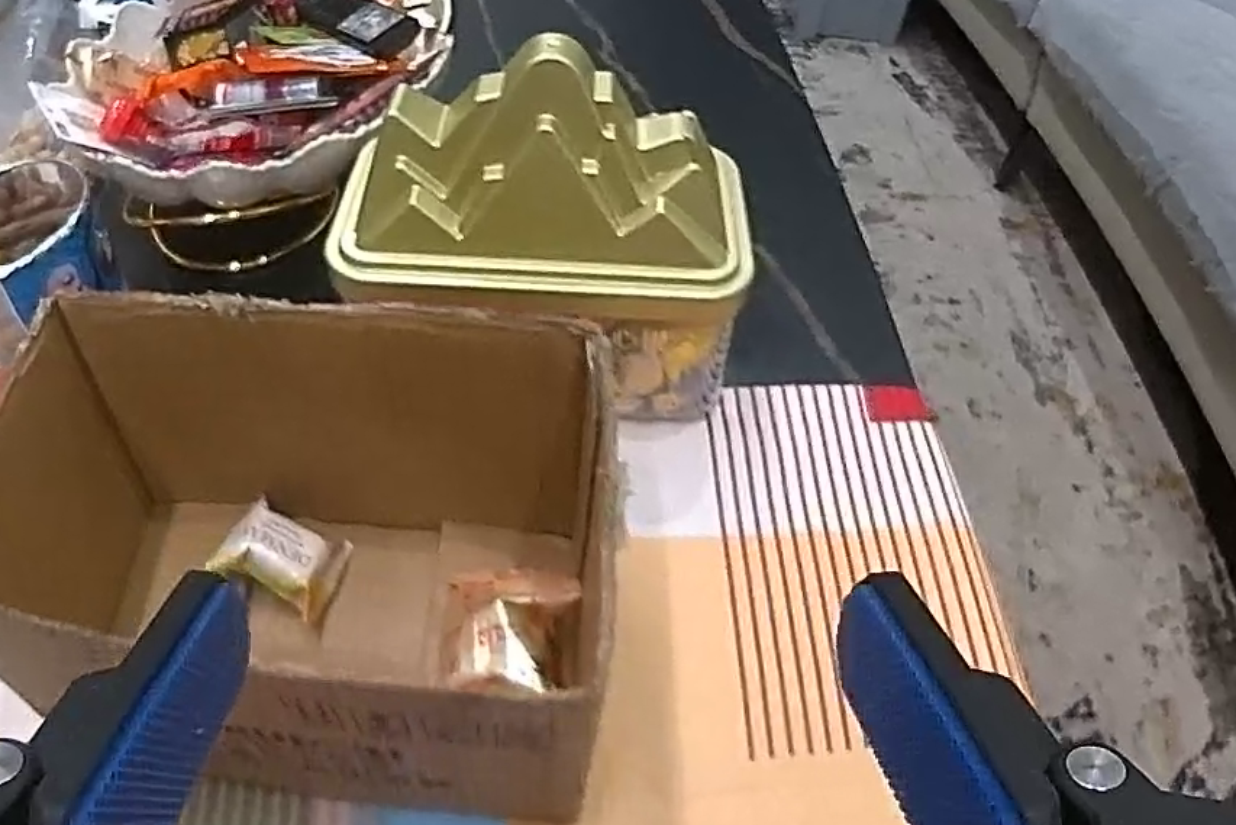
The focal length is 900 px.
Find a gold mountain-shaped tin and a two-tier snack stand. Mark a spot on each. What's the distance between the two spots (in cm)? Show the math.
Gold mountain-shaped tin: pixel (546, 187), depth ≈ 40.3 cm
Two-tier snack stand: pixel (241, 60), depth ≈ 50.7 cm
Offset across the image ≈ 21.2 cm
Depth offset = 50.7 - 40.3 = 10.4 cm
Straight-line distance = sqrt(offset across the image^2 + depth offset^2) = sqrt(21.2^2 + 10.4^2) = 23.6 cm
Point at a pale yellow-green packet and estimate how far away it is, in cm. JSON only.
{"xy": [281, 563], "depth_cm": 38.0}
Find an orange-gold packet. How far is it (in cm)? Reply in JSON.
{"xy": [509, 627], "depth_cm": 34.3}
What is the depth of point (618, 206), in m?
0.412
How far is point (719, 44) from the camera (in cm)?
79.6
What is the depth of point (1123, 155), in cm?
90.6
